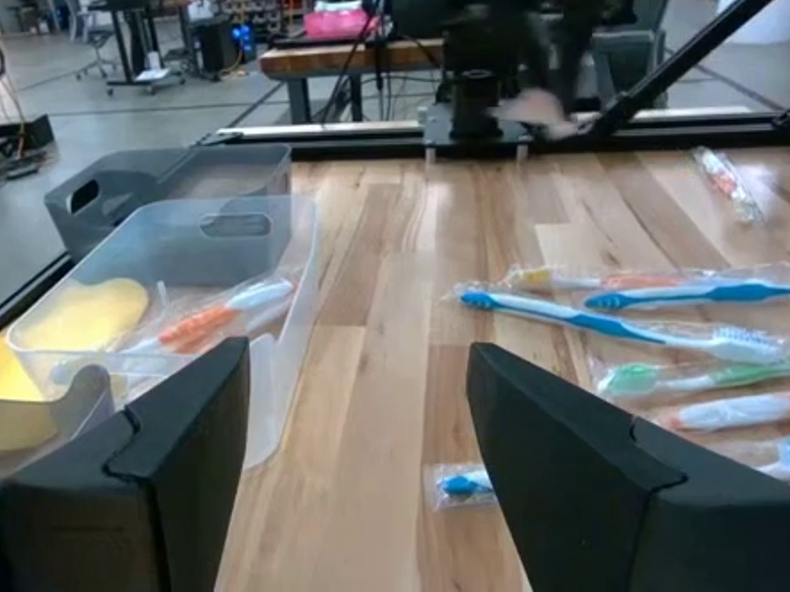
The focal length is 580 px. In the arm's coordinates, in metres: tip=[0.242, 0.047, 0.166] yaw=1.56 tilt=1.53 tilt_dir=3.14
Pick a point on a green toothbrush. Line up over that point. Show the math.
Green toothbrush: pixel (633, 378)
Going straight down, the gripper lands: below the image
Offset right in the image ≈ 0.154 m
Offset up in the image ≈ 0.179 m
Image right, in the arm's axes = (cos(yaw), sin(yaw)) = (cos(1.56), sin(1.56)) = (0.011, 1.000)
Image up, in the arm's axes = (-sin(yaw), cos(yaw)) = (-1.000, 0.011)
Move = offset right × image right + offset up × image up = 0.154 × (0.011, 1.000) + 0.179 × (-1.000, 0.011) = (-0.177, 0.156) m
New position = tip + move = (0.242, 0.047) + (-0.177, 0.156) = (0.065, 0.203) m
Distance to move = √((-0.177)² + 0.156²) = 0.236 m
Lined up before moving (within 0.02 m)? 0.236 ≥ 0.02, so no
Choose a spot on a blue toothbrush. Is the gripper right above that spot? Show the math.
Blue toothbrush: pixel (737, 345)
Going straight down, the gripper lands: below the image
Offset right in the image ≈ 0.219 m
Offset up in the image ≈ 0.193 m
Image right, in the arm's axes = (cos(yaw), sin(yaw)) = (cos(1.56), sin(1.56)) = (0.011, 1.000)
Image up, in the arm's axes = (-sin(yaw), cos(yaw)) = (-1.000, 0.011)
Move = offset right × image right + offset up × image up = 0.219 × (0.011, 1.000) + 0.193 × (-1.000, 0.011) = (-0.191, 0.221) m
New position = tip + move = (0.242, 0.047) + (-0.191, 0.221) = (0.051, 0.268) m
Distance to move = √((-0.191)² + 0.221²) = 0.292 m
Lined up (within 0.02 m)? 0.292 ≥ 0.02, so no
